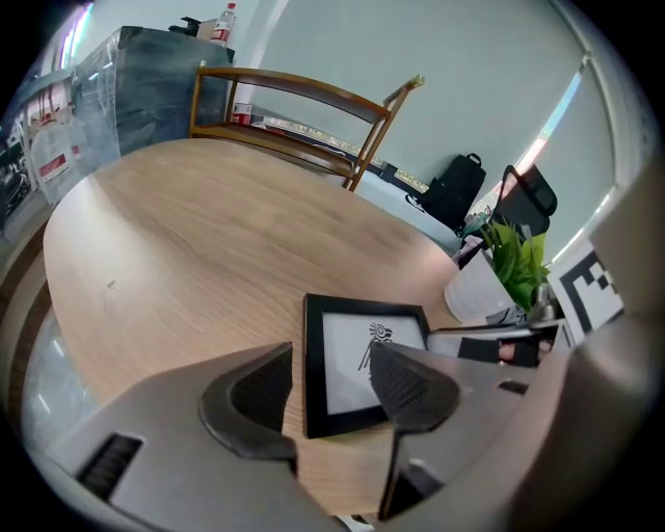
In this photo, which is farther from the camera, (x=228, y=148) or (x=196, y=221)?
(x=228, y=148)

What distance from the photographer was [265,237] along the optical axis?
0.587 feet

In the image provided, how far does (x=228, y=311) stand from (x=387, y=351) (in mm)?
123

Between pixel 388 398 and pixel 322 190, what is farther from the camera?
pixel 322 190

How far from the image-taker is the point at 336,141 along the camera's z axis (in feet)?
2.770

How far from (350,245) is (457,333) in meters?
0.173

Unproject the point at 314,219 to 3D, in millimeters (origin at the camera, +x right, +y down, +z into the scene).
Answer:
(-30, -73, 240)

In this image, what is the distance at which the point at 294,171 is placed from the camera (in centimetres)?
34.2

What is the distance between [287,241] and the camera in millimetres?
188

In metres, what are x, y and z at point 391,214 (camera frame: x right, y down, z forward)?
(0.154, -0.138, 0.396)

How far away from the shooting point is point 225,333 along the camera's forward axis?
10.3 centimetres

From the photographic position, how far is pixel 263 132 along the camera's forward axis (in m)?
0.594

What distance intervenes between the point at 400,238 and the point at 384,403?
30.8 cm

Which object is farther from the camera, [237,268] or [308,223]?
[308,223]

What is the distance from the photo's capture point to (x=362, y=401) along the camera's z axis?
0.323ft

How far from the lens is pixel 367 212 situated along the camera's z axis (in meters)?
0.339

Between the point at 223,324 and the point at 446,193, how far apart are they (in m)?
1.180
